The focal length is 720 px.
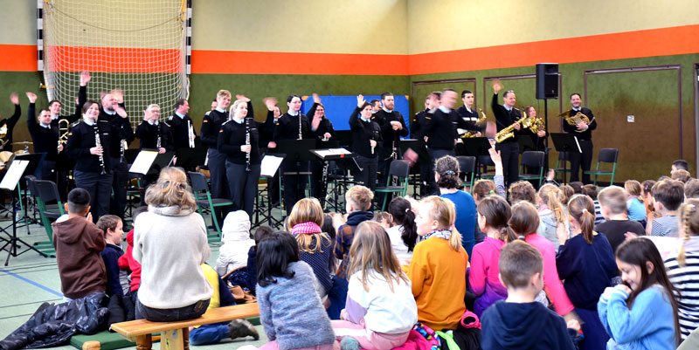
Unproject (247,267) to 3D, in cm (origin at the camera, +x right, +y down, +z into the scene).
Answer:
(-76, 69, 542)

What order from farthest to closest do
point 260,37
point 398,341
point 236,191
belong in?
point 260,37, point 236,191, point 398,341

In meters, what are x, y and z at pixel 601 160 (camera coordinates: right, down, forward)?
(4.55, -0.27, 13.05)

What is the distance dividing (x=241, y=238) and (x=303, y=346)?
2.21 m

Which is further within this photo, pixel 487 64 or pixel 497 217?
pixel 487 64

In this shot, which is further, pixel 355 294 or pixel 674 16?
pixel 674 16

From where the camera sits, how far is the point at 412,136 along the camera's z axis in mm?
12453

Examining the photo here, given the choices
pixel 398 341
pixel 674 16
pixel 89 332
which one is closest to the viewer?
pixel 398 341

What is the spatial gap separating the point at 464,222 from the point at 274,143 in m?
5.23

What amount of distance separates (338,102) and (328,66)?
93 cm

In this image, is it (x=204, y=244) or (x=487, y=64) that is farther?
(x=487, y=64)

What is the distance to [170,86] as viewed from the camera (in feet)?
48.0

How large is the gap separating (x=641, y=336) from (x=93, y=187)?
23.2 ft

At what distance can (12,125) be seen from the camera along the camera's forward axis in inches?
489

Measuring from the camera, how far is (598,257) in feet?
14.4

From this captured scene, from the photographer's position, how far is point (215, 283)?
205 inches

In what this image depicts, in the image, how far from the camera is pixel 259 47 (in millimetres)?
15812

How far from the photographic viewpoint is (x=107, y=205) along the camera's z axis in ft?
28.9

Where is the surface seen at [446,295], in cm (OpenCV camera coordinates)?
(57, 70, 422)

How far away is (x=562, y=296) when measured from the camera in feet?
14.2

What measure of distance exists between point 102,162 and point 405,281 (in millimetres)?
5777

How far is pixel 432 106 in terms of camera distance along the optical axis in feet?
37.8

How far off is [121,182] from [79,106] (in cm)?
213
